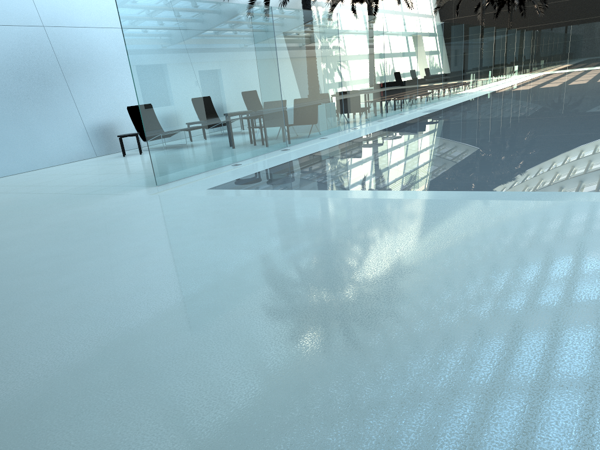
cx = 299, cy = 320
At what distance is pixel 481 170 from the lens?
6.75 meters

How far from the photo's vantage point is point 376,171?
747 cm

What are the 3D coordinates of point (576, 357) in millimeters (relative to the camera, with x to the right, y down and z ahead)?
(1266, 169, 2336)

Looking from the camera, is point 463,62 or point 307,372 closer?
point 307,372

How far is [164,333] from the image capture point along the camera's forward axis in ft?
10.0

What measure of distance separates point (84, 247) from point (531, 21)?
40.7 metres

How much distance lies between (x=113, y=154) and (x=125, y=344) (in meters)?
12.6

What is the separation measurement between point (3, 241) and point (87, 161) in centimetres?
824

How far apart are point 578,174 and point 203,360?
5.29m

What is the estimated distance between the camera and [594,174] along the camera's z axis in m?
5.80

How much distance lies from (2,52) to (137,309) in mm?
12118

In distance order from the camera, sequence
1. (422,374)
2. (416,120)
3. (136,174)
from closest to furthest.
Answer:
(422,374) → (136,174) → (416,120)

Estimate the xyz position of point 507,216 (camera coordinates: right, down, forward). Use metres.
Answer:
(1.83, -0.91, 4.51)

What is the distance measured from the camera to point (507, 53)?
92.6 ft

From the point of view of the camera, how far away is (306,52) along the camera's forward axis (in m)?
11.2

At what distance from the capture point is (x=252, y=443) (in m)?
2.02

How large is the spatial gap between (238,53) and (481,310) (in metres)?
8.36

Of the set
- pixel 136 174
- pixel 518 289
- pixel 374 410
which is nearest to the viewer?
pixel 374 410

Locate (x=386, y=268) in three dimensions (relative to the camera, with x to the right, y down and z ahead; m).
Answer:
(0.62, -0.37, 3.65)

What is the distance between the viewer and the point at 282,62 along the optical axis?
34.6ft

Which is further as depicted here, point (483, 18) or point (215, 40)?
point (483, 18)

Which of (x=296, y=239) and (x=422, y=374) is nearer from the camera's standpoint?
(x=422, y=374)

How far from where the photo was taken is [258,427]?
2.11m
